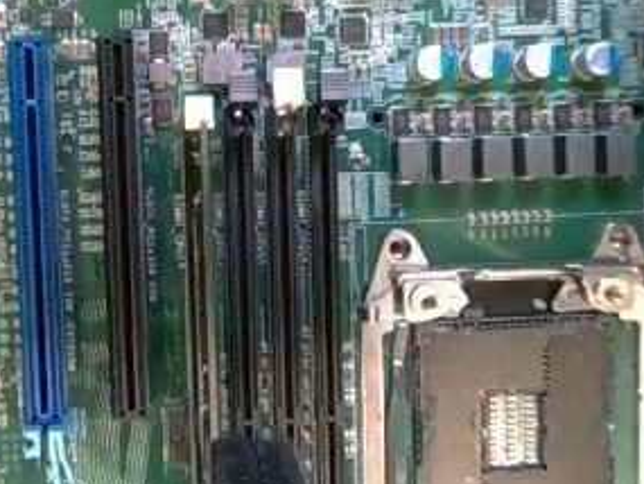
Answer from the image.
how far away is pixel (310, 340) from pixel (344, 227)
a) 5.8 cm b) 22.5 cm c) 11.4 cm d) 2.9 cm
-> d)
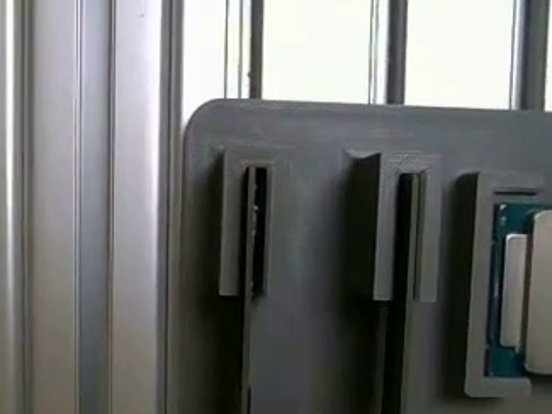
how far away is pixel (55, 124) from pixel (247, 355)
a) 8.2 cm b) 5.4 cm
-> a)
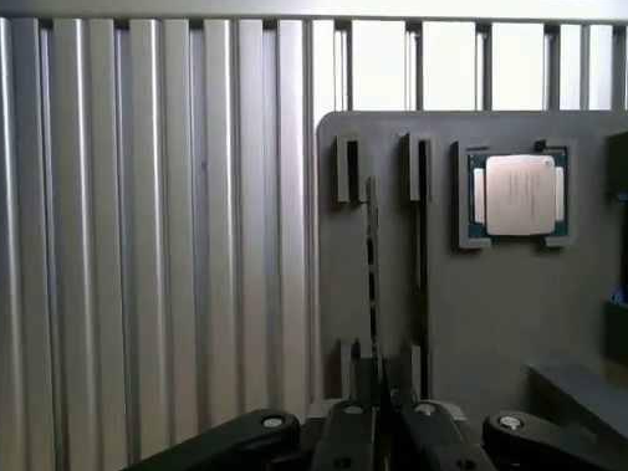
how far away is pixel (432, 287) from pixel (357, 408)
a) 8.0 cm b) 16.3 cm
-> b)
